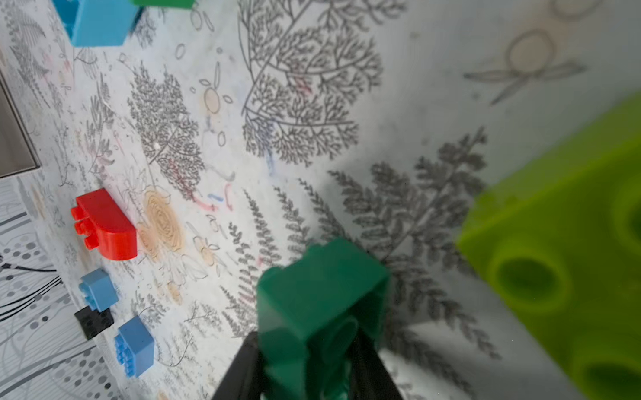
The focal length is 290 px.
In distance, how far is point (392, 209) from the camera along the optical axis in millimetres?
79

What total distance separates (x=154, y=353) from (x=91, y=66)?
267mm

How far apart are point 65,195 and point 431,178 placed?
0.390 meters

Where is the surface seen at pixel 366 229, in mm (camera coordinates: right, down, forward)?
(13, 8, 87)

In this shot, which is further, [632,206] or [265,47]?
[265,47]

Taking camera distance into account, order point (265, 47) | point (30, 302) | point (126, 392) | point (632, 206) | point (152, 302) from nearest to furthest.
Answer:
point (632, 206), point (265, 47), point (152, 302), point (126, 392), point (30, 302)

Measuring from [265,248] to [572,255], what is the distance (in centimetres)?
9.7

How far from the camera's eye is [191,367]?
0.793 ft

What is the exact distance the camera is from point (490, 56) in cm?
5.5

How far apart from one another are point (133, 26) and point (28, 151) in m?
0.323

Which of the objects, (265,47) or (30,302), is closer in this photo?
(265,47)

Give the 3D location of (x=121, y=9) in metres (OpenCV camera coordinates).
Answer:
(-0.074, -0.066, 0.100)

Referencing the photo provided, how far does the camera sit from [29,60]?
0.723ft

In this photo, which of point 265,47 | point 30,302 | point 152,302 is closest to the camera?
point 265,47

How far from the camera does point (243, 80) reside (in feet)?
0.305

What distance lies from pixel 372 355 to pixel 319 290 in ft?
0.082

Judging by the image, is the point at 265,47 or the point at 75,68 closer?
the point at 265,47

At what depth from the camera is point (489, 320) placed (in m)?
0.076

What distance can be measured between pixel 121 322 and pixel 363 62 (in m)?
0.427

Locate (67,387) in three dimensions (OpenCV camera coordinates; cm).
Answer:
(-52.0, 35.7, 59.3)

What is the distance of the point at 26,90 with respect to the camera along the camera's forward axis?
0.256 meters

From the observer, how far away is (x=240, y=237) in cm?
12.8

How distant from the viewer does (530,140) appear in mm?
57
